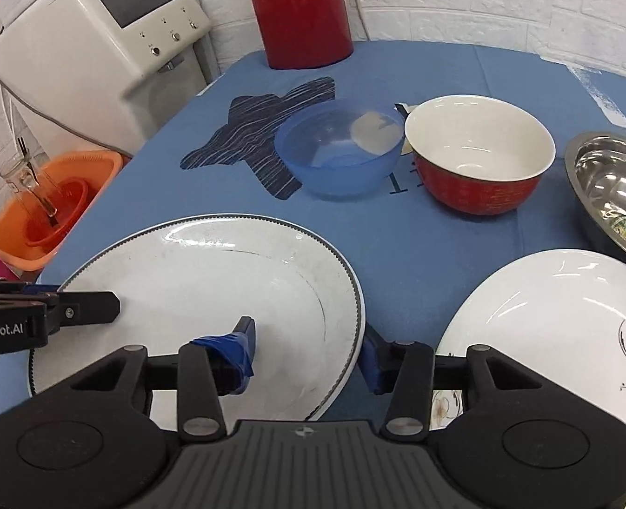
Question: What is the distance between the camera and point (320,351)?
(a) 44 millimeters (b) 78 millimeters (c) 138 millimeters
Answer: (c)

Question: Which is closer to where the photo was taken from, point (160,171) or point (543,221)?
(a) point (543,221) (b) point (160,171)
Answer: (a)

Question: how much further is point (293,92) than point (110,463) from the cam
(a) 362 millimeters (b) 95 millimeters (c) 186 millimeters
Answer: (a)

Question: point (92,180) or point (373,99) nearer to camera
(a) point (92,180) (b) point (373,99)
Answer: (b)

